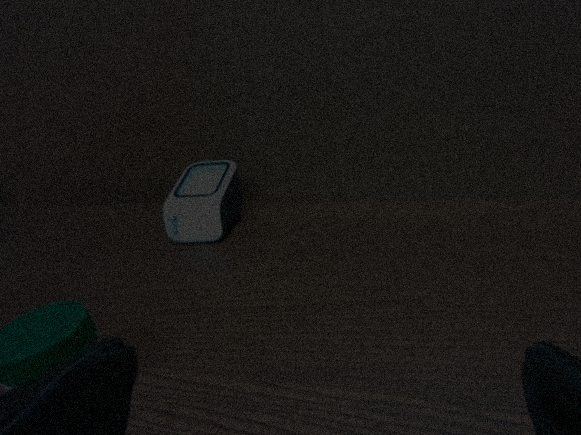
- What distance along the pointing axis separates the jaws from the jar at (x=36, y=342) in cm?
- 14.0 cm
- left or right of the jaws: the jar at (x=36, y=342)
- left
